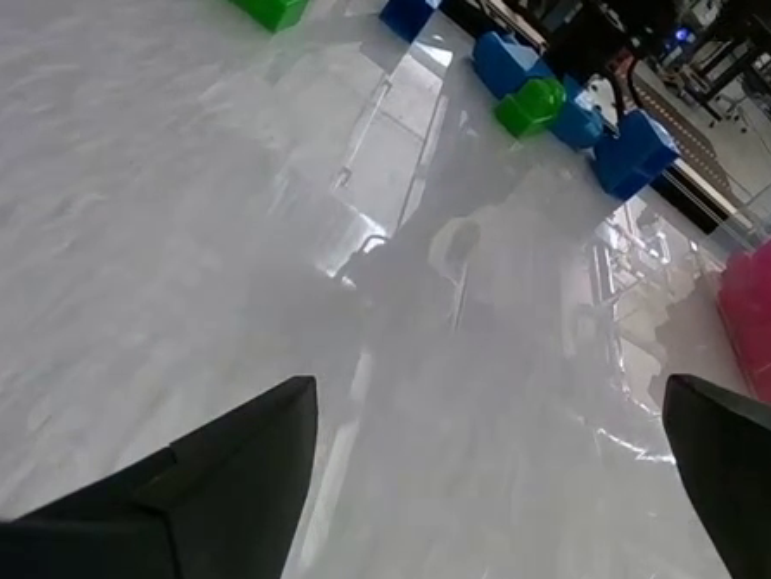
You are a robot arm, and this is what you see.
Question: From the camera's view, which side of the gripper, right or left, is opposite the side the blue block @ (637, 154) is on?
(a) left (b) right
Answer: a

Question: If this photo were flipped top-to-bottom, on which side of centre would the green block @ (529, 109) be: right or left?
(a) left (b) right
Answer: b

